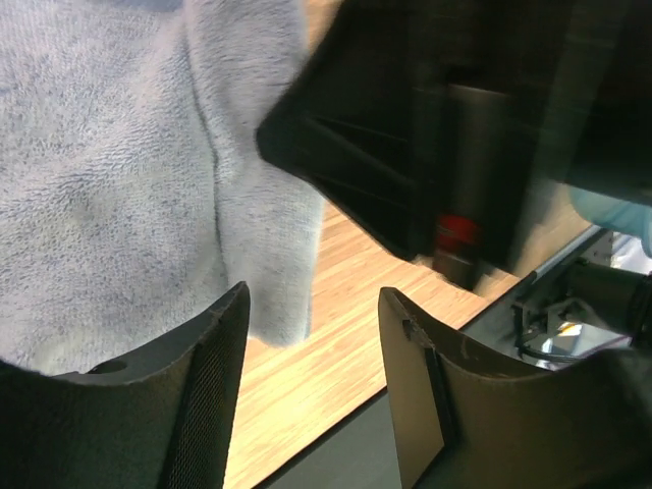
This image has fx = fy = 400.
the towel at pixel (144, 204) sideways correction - left: 7.0 centimeters
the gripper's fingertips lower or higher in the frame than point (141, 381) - higher
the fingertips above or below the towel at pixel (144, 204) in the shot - below
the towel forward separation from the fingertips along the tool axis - 3.5 centimeters
